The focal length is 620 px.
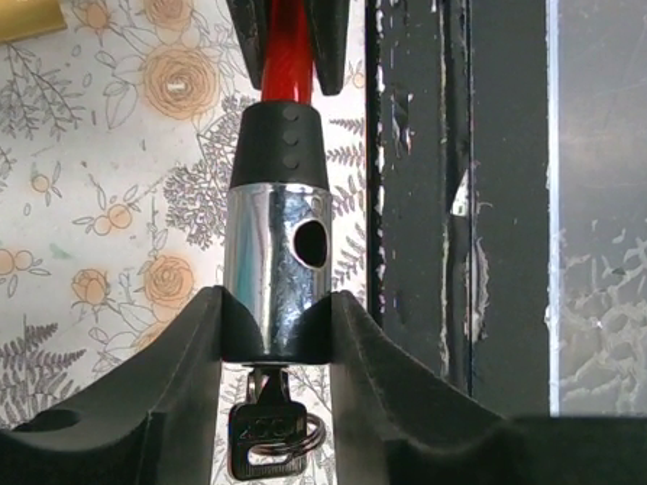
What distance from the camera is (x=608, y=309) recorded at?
0.43 metres

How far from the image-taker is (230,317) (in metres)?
0.14

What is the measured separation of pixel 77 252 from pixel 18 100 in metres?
0.08

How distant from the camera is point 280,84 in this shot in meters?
0.15

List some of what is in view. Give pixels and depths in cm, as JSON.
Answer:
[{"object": "chrome lock cylinder", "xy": [278, 258], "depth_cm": 13.4}, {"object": "dark key", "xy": [267, 424], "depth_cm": 13.6}]

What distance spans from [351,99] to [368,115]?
1.4 centimetres

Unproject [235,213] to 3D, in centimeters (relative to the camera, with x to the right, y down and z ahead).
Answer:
(-2.0, -0.7, 14.0)

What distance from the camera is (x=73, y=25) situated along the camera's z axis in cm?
30.4

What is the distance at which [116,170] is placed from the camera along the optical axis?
1.033 ft

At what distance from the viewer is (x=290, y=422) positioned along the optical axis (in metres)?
0.14

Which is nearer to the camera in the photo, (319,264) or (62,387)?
(319,264)

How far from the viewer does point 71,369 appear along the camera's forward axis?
0.31m

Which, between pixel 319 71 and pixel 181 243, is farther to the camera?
pixel 181 243

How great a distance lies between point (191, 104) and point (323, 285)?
21.9 centimetres

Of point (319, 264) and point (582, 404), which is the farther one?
point (582, 404)

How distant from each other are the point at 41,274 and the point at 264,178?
8.37 inches

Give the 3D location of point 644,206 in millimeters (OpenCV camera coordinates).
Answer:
(220, -25, 439)

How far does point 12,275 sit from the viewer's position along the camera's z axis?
0.30 metres
